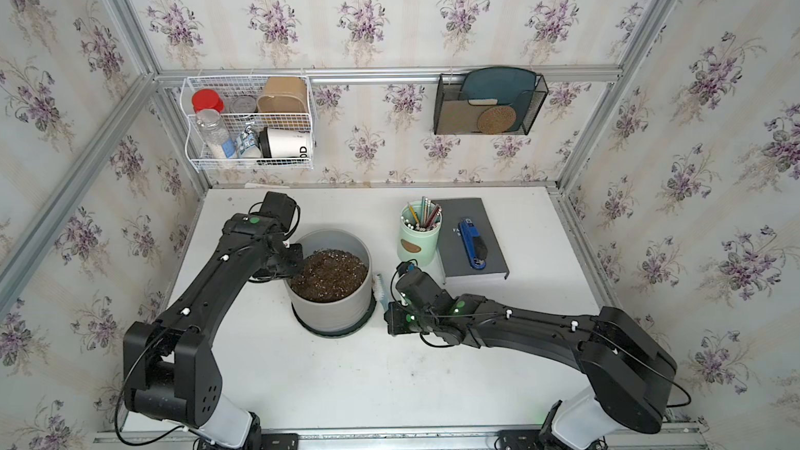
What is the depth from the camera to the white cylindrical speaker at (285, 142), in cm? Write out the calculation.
Real size ≈ 13.1 cm
Edge pixels: (258, 142), (312, 142)
Apparent size = 312 − 258 = 54 px
Focal length ≈ 380 px
Distance from the camera = focal length × real size / apparent size = 380 × 13.1 / 54 = 92.2 cm
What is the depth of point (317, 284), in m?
0.876
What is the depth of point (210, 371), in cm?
45.2
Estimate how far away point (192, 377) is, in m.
0.425
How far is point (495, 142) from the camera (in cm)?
116.9
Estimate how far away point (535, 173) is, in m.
1.262
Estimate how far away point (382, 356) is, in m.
0.878
